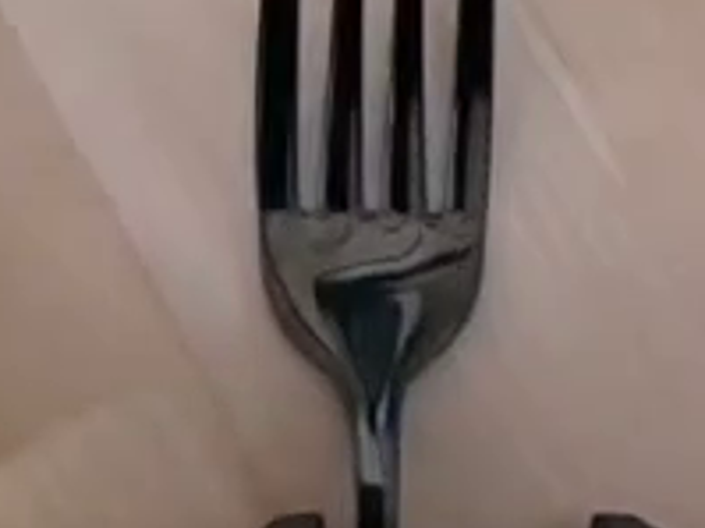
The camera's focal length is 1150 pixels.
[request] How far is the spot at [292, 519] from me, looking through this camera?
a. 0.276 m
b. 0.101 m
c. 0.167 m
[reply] b
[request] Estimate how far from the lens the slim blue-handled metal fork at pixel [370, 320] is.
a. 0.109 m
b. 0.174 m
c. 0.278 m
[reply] a
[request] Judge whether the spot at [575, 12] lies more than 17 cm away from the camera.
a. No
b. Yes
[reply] a
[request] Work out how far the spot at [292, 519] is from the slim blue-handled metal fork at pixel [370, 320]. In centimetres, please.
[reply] 2.0 cm
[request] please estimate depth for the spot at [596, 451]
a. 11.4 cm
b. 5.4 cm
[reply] a
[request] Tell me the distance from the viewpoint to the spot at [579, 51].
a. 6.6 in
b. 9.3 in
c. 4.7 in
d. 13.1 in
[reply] c
